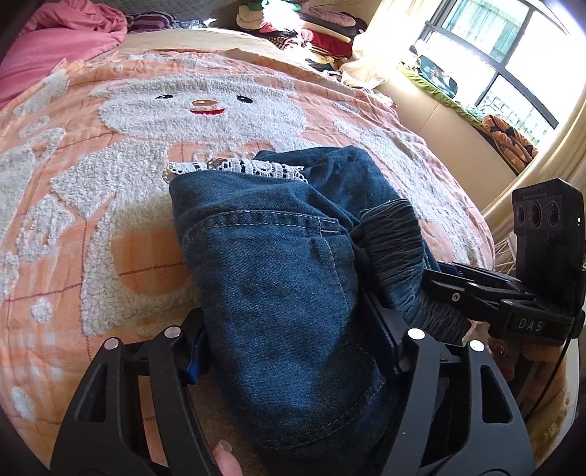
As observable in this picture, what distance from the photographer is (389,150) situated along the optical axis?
0.334 metres

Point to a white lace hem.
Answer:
(256, 166)

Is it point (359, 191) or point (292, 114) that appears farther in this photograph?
point (292, 114)

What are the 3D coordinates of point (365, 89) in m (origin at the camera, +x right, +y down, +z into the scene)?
(0.496, -0.974, 1.239)

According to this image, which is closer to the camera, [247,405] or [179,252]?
[247,405]

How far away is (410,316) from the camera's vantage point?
0.333 feet

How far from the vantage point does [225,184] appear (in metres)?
0.106

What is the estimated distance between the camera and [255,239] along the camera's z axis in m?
0.091

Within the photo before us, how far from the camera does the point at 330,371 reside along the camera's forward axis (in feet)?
0.252

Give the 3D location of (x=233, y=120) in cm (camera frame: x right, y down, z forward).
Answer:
(-6.7, -13.0, 22.9)

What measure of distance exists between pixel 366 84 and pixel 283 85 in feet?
4.558

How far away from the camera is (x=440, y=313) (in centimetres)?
10.4

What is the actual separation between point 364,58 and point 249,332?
1.969 metres

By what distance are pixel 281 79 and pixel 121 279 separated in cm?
42.6

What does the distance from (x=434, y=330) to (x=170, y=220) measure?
0.176 metres

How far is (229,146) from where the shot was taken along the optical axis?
199 millimetres

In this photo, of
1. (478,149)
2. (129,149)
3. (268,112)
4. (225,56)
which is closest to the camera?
(129,149)

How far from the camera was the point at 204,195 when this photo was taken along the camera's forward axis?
0.098m
